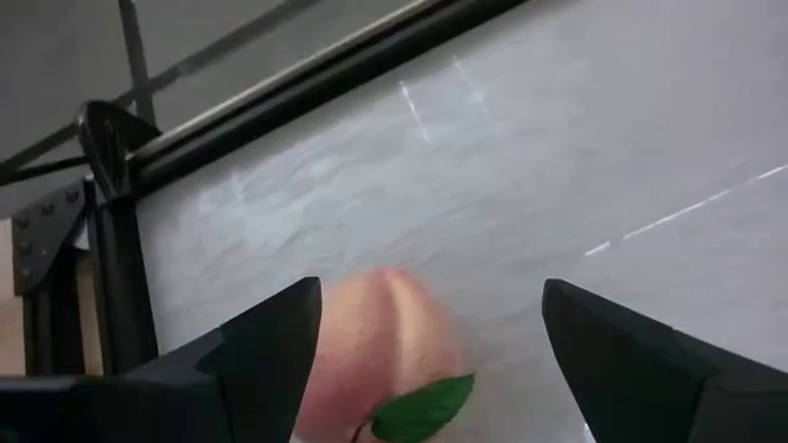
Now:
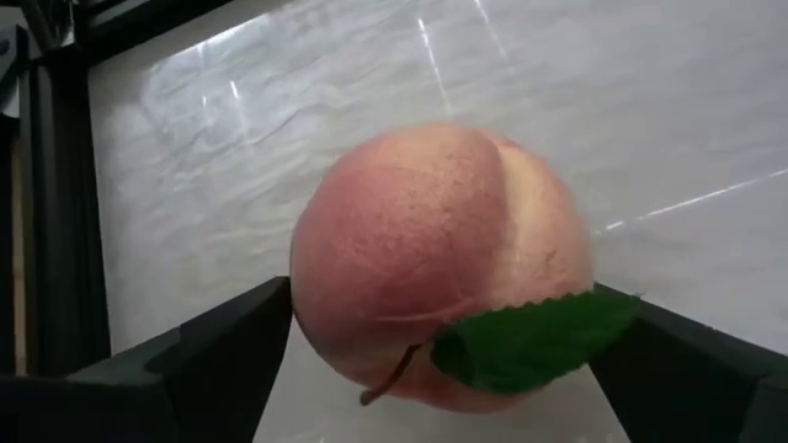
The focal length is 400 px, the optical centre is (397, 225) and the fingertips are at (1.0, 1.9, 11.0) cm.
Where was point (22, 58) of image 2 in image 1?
[90, 204]
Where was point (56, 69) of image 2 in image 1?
[114, 210]
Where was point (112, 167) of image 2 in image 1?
[161, 282]
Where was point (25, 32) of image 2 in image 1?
[92, 183]
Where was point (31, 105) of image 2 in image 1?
[98, 239]
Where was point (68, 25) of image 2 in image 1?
[124, 176]
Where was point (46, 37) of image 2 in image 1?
[108, 187]
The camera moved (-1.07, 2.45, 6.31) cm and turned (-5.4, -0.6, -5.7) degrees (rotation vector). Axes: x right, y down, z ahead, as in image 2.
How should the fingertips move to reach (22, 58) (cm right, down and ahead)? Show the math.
In image 1: (90, 204)
Lens distortion: small
Without the rotation = (90, 204) rotated by (5.4, 0.6, 5.7) degrees = (98, 136)
Parallax in y = 136 − 58 = 78 px
Pixels from centre = 136 − 225 = -89 px
Depth = (focal length × move down − pixels from centre × move ahead) ÷ parallax = (400 × 2.45 − (-89) × 6.31) ÷ 78 = (980 − (-561.59)) ÷ 78 = 1541.59 ÷ 78 = 19.8 cm
Right of the camera ≈ -18.8 cm
Down from the camera ≈ -8.3 cm
From the fingertips = (right, down, depth) − fingertips = (-18.8, -8.3, 19.8) − (1.0, 1.9, 11.0) = (-19.8, -10.2, 8.8) cm
If I closed now, would that point be between the fingertips? no
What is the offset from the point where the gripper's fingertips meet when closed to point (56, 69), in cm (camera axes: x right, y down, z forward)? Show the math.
In image 1: (114, 210)
Lens distortion: small
Without the rotation = (114, 210) rotated by (5.4, 0.6, 5.7) degrees = (122, 144)
Parallax in y = 144 − 69 = 75 px
Pixels from centre = 144 − 225 = -81 px
Depth = (focal length × move down − pixels from centre × move ahead) ÷ parallax = (400 × 2.45 − (-81) × 6.31) ÷ 75 = (980 − (-511.11)) ÷ 75 = 1491.11 ÷ 75 = 19.9 cm
Right of the camera ≈ -17.2 cm
Down from the camera ≈ -7.9 cm
From the fingertips = (right, down, depth) − fingertips = (-17.2, -7.9, 19.9) − (1.0, 1.9, 11.0) = (-18.2, -9.8, 8.9) cm
If I closed now, would that point be between the fingertips? no
